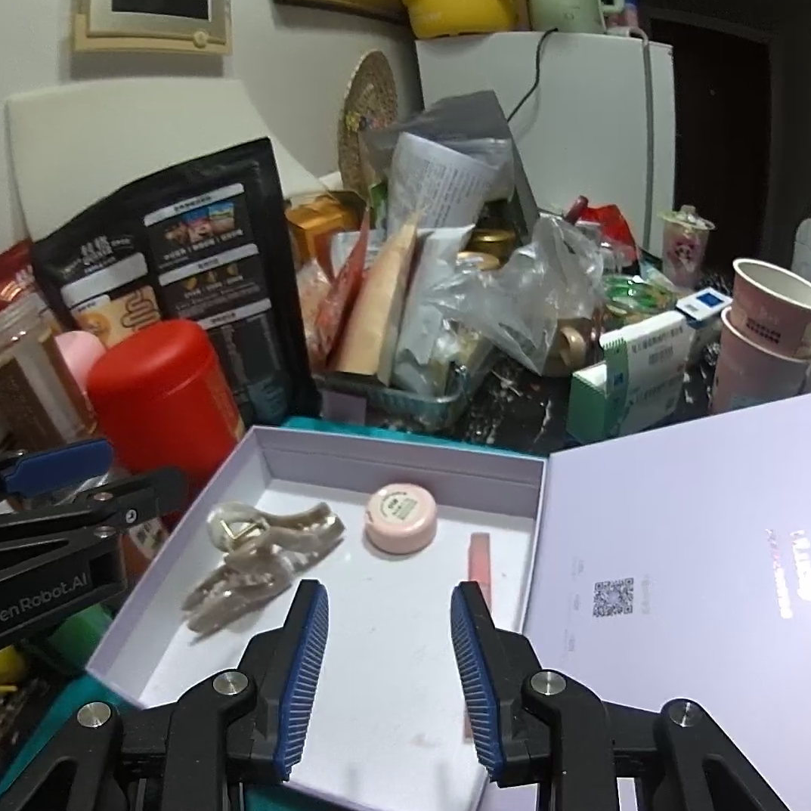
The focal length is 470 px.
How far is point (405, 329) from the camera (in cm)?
39.4
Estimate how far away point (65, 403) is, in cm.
24.3
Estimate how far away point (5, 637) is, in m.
0.082
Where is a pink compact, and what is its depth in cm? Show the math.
Location: (400, 515)
Edges: (365, 517), (436, 521)
Size in pixels = √((436 - 365)² + (521 - 517)²) = 71 px
Actual size ≈ 4.8 cm
Depth = focal length · actual size / size in pixels = 470 · 4.8 / 71 = 31.8 cm
